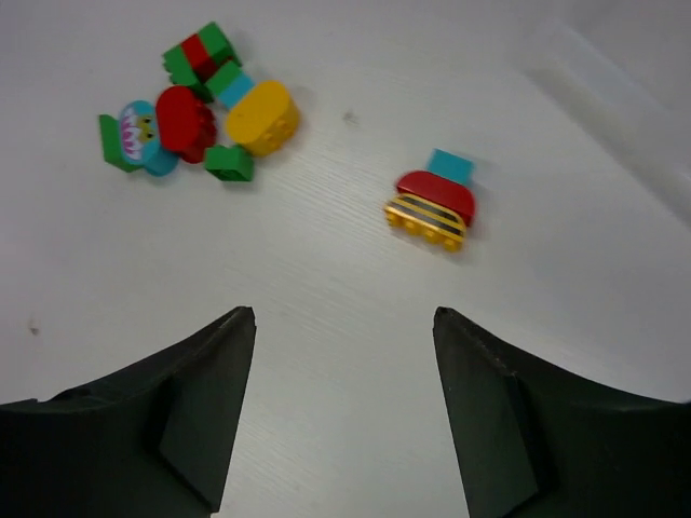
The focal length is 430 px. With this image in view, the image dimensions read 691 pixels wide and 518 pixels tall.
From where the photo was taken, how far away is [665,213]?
0.304 meters

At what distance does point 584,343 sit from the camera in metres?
0.301

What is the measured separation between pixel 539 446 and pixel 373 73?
1.180 feet

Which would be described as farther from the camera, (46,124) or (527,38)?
(46,124)

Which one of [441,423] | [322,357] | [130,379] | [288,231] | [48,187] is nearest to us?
[130,379]

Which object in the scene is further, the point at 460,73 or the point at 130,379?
the point at 460,73

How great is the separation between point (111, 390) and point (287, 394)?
277 millimetres

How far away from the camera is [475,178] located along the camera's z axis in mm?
338

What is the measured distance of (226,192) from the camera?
38.3 cm

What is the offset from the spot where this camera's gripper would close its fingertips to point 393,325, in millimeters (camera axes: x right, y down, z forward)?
(40, 32, 183)

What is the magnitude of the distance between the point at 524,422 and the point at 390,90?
13.37 inches

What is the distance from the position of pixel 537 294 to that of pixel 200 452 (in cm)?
27.9

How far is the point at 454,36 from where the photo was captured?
1.190 feet

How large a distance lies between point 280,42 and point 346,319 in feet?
0.875

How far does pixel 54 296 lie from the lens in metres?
0.404

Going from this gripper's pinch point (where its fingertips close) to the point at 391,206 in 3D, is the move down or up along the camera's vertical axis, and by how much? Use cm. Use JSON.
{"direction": "up", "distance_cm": 5.9}

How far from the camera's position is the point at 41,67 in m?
0.460

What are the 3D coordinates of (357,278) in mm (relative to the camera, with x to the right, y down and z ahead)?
(13, 17, 344)

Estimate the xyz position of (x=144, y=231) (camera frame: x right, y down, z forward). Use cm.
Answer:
(-18.4, -2.4, 39.5)

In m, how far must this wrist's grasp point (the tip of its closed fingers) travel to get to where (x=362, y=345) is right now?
0.192

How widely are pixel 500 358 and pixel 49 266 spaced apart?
0.452 m

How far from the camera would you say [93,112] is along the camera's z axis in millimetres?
433

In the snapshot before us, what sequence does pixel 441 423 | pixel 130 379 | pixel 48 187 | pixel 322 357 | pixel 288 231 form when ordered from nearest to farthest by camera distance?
pixel 130 379
pixel 441 423
pixel 322 357
pixel 288 231
pixel 48 187

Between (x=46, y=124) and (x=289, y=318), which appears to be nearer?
(x=289, y=318)

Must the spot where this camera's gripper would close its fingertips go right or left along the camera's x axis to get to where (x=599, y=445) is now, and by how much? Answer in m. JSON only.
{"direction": "right", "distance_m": 0.032}

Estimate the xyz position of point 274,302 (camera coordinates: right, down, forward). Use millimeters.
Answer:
(-56, 38, 356)

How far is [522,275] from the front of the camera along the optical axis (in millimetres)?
318
